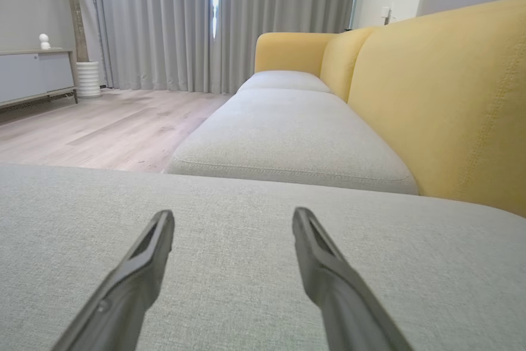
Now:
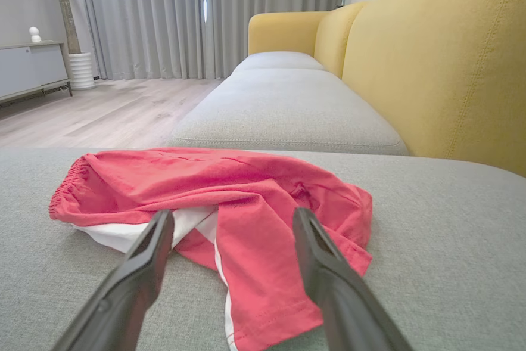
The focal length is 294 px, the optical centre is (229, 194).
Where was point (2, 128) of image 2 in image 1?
[4, 133]
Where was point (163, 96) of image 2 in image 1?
[168, 108]
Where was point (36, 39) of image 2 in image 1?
[45, 45]
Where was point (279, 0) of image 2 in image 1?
[288, 19]
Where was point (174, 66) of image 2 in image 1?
[181, 79]
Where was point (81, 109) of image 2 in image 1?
[85, 117]
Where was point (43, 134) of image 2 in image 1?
[44, 142]
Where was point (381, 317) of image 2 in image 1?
on the gripper
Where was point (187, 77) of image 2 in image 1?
[193, 90]
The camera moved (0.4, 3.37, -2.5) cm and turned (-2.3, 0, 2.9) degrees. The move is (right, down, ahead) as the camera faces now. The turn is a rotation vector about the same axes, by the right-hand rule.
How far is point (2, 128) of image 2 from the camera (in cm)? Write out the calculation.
In image 1: (4, 133)
Lens distortion: small
Corrected for the turn = (4, 133) rotated by (2.3, 0, -2.9) degrees = (-1, 132)
Parallax in y = 132 - 128 = 4 px, too small to triangulate
Estimated depth: about 199.2 cm
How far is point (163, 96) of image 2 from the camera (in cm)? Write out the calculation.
In image 1: (168, 108)
Lens distortion: small
Corrected for the turn = (168, 108) rotated by (2.3, 0, -2.9) degrees = (163, 98)
Parallax in y = 98 - 96 = 2 px, too small to triangulate
Estimated depth: about 277.7 cm
